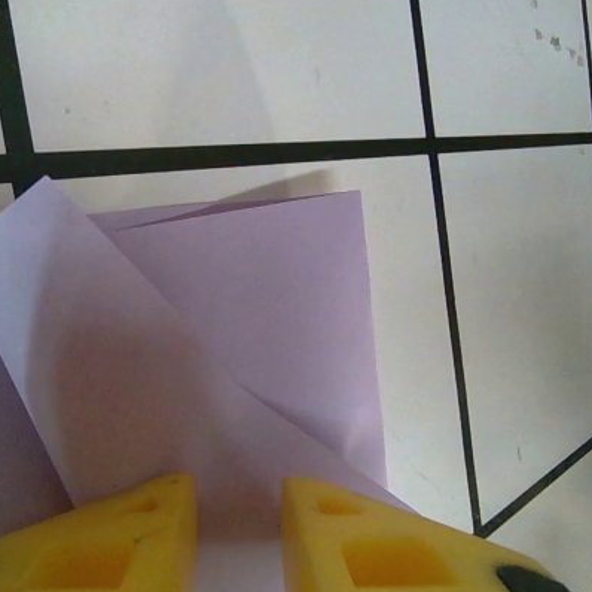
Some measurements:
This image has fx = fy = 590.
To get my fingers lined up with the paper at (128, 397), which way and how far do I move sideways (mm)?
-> Left 15 millimeters.
